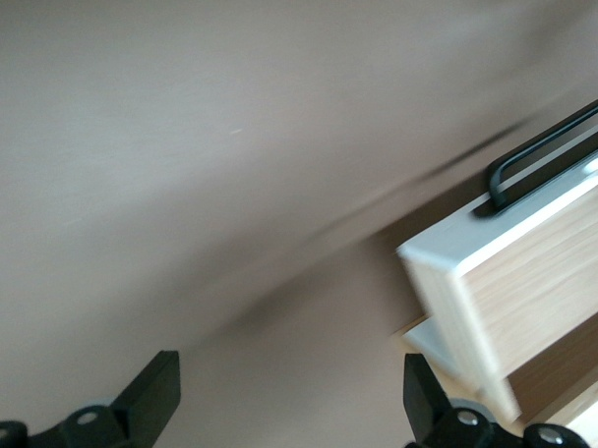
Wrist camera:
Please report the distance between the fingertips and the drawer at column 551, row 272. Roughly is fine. Looks like 32 centimetres.
